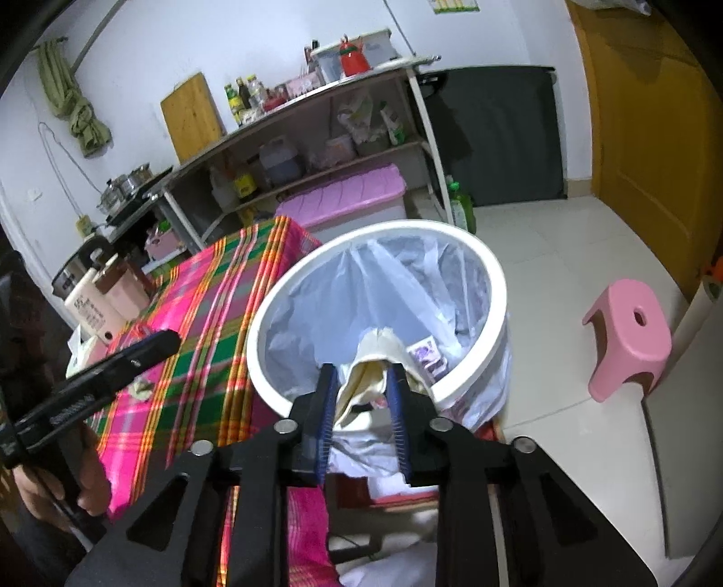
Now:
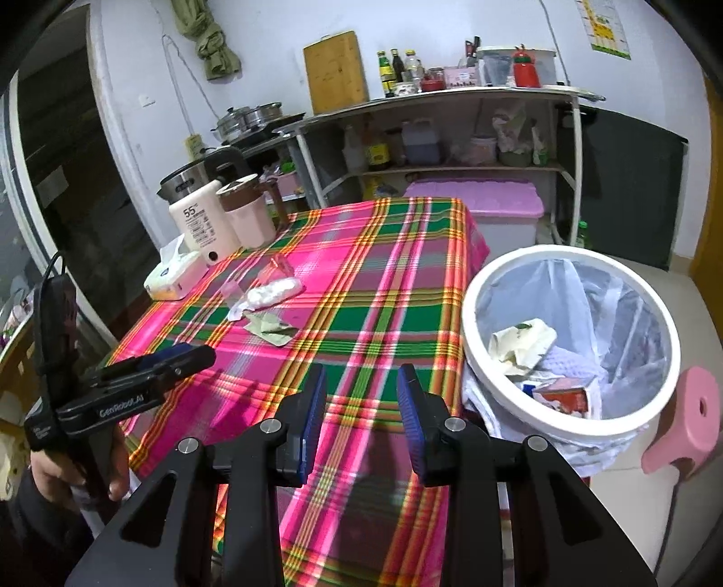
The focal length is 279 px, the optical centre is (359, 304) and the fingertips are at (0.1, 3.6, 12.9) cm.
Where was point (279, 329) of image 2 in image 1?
[144, 387]
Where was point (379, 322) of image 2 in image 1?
[199, 361]
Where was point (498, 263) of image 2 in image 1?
[293, 271]
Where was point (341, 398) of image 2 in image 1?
[176, 430]
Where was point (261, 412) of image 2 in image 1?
[139, 454]
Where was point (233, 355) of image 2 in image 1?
[123, 417]
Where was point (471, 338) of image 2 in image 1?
[249, 360]
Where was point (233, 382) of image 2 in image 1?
[125, 437]
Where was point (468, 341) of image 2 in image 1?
[247, 361]
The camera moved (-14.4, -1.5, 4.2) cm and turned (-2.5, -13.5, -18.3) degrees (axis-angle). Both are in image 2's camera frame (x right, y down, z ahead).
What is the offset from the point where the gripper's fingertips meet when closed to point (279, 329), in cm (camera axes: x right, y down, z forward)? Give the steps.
Match in image 1: (144, 387)
Lens distortion: too large to triangulate
Estimated depth ≈ 29.5 cm
Right of the camera ≈ -8.7 cm
Down from the camera ≈ 2.8 cm
Offset = (right, down, depth) - fingertips = (-8.7, 2.8, 29.5) - (0.1, 3.6, 12.9) = (-8.8, -0.8, 16.6) cm
Is that point where the fingertips would close? no
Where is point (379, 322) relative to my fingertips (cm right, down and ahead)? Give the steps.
Match in image 1: (199, 361)
Lens distortion: too large to triangulate
Estimated depth ≈ 27.4 cm
Right of the camera = (x - centre x) · depth / focal length = (379 - 359) · 27.4 / 279 = 2.0 cm
Down from the camera = (y - centre y) · depth / focal length = (322 - 304) · 27.4 / 279 = 1.8 cm
Offset = (right, down, depth) - fingertips = (2.0, 1.8, 27.4) - (0.1, 3.6, 12.9) = (1.9, -1.8, 14.5) cm
Is that point where the fingertips would close? no
